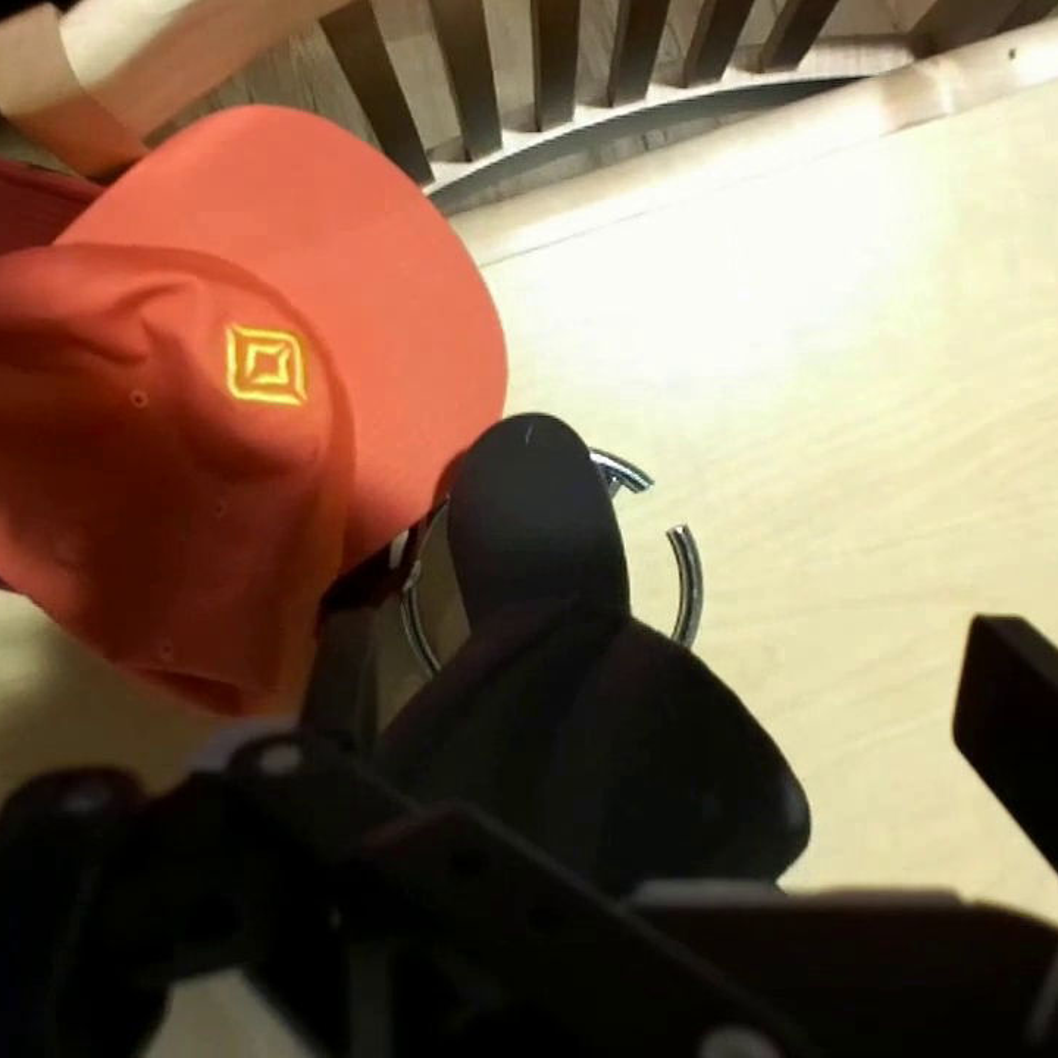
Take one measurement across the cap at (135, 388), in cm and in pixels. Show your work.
True span ≈ 20.8 cm
Opposite edges: (35, 603), (268, 107)
Span in the image = √((268 - 35)² + (603 - 107)²) = 548 px
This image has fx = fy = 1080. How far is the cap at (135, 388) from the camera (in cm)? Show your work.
Depth = focal length · true span / span in the image = 1080 · 20.8 / 548 = 41.0 cm
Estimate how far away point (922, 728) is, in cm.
47.9
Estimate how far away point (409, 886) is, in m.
0.088
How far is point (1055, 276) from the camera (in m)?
0.450
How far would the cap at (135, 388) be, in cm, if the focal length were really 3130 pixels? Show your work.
Depth = focal length · true span / span in the image = 3130 · 20.8 / 548 = 118.8 cm
